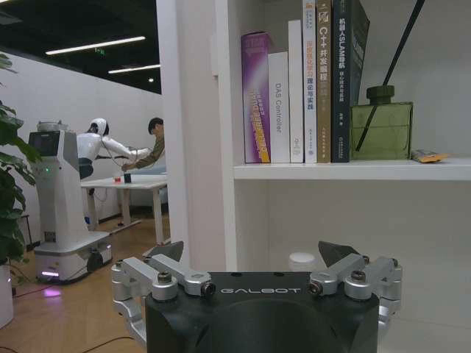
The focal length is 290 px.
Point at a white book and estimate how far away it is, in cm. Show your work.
Position in the image: (278, 88)
Edge pixels: (269, 107), (288, 107)
Size in the image = 288 - 269 = 19 px
Actual size ≈ 3.0 cm
Distance from the camera = focal length · actual size / size in the image = 290 · 3.0 / 19 = 45.8 cm
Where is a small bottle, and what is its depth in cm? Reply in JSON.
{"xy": [386, 141], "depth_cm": 45.7}
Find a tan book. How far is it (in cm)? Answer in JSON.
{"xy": [324, 64], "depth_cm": 41.6}
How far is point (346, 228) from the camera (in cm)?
61.9
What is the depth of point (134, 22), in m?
5.444
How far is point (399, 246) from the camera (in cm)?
59.1
